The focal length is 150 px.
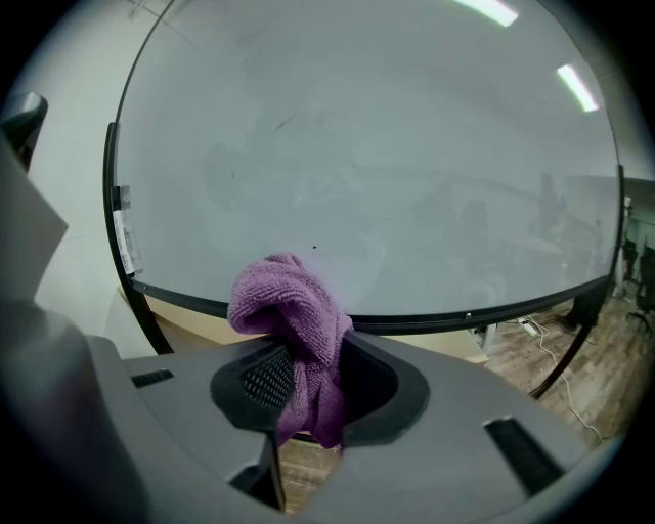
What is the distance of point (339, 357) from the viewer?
9.4cm

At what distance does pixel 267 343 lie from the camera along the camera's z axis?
0.085 m

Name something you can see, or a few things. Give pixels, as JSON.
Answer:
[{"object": "purple cloth", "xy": [292, 307]}]

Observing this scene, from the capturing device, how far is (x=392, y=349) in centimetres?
7.4
